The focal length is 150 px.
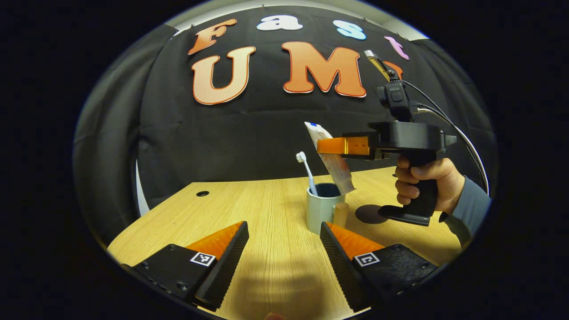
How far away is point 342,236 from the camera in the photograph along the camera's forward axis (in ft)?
0.348

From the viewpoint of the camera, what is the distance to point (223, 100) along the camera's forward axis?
51.0cm

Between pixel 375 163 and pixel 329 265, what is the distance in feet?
2.222

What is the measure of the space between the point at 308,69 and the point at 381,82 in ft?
1.399

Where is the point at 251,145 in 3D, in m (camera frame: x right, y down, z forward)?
(-0.140, -0.081, 0.592)

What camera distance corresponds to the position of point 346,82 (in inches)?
19.78

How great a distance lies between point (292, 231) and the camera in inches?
11.81

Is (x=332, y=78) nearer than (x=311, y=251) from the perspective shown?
No

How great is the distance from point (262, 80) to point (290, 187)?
51.2cm

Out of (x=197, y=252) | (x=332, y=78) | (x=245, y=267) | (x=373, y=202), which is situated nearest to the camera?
(x=197, y=252)

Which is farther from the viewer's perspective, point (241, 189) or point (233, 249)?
point (241, 189)

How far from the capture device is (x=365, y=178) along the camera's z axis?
1.879 feet

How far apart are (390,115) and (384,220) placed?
610 mm

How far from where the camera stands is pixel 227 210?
15.65 inches

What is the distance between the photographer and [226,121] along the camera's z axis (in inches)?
21.54

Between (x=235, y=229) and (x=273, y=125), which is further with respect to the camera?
(x=273, y=125)

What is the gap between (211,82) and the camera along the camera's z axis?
1.553 ft

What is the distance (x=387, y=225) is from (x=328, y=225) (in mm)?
268

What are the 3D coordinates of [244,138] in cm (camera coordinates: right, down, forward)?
(-16.7, -11.7, 57.8)

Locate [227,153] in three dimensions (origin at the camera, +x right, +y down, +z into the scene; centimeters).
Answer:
(-25.2, -4.4, 60.0)

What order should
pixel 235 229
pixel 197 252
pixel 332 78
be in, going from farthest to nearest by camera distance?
1. pixel 332 78
2. pixel 235 229
3. pixel 197 252

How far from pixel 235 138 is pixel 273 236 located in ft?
1.518

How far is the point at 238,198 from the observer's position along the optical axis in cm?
48.1
